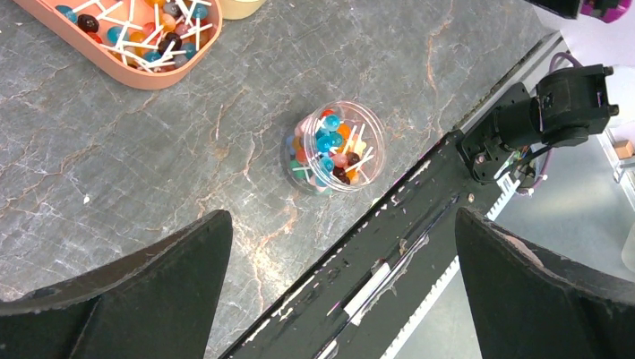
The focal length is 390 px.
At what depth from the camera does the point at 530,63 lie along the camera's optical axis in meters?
0.618

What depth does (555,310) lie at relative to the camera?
7.5cm

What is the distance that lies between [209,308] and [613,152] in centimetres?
84.6

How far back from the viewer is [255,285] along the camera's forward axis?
1.137 ft

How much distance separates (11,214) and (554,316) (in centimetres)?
32.2

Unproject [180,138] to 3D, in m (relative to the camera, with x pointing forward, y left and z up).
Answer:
(0.334, 0.115, 0.035)

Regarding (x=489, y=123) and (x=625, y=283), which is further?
(x=489, y=123)

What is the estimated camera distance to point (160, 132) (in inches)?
12.88

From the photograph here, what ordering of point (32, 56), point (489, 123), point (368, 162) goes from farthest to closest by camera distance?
point (489, 123)
point (368, 162)
point (32, 56)

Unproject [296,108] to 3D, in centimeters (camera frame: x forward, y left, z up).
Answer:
(39.2, 2.0, 7.2)

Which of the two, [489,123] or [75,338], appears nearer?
[75,338]

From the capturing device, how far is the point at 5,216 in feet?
0.899

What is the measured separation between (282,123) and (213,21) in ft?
0.360

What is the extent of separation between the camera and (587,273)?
0.081 m

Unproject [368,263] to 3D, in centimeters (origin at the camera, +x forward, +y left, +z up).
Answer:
(40.4, -5.4, -8.8)

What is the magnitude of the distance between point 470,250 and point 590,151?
0.708m

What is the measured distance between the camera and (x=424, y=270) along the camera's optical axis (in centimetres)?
43.5

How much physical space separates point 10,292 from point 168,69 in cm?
18.9

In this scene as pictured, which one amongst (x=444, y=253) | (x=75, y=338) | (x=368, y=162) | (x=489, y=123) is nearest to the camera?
(x=75, y=338)

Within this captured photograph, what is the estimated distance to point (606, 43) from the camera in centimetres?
64.0

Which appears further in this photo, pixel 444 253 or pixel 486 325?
pixel 444 253

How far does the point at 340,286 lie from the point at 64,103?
11.00 inches

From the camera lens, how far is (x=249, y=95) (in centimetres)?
36.9
